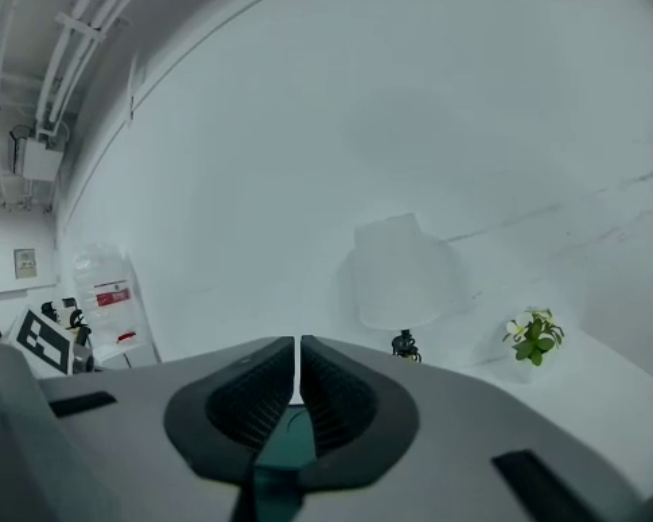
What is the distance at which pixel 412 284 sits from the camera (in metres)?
0.305

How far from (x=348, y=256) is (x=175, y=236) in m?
0.652

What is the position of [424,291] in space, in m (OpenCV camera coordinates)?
(0.153, 0.049, 0.308)

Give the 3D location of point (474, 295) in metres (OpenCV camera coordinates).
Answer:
(0.327, 0.082, 0.409)

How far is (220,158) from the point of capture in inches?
21.61

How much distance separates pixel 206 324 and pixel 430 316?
0.695 metres

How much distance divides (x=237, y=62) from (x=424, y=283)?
0.896 m

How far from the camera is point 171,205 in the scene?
25.25 inches

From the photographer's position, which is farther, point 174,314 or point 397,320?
point 174,314

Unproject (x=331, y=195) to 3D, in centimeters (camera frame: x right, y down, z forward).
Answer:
(1.5, -15.5, 47.0)

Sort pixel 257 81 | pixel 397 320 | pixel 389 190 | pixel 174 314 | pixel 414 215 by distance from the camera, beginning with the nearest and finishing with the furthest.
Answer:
pixel 397 320, pixel 414 215, pixel 389 190, pixel 257 81, pixel 174 314

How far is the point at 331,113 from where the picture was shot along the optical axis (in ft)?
1.437

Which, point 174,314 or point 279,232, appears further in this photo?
point 174,314

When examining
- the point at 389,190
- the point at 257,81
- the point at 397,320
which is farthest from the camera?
the point at 257,81

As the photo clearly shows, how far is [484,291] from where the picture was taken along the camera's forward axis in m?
0.403

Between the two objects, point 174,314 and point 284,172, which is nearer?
point 284,172

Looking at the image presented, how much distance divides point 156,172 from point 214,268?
0.559m

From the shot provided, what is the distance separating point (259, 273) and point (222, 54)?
879mm

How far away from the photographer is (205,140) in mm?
559

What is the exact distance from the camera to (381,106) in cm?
40.4

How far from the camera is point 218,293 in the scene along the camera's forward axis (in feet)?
2.004

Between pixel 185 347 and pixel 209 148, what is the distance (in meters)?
0.801

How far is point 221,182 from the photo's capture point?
1.827 feet
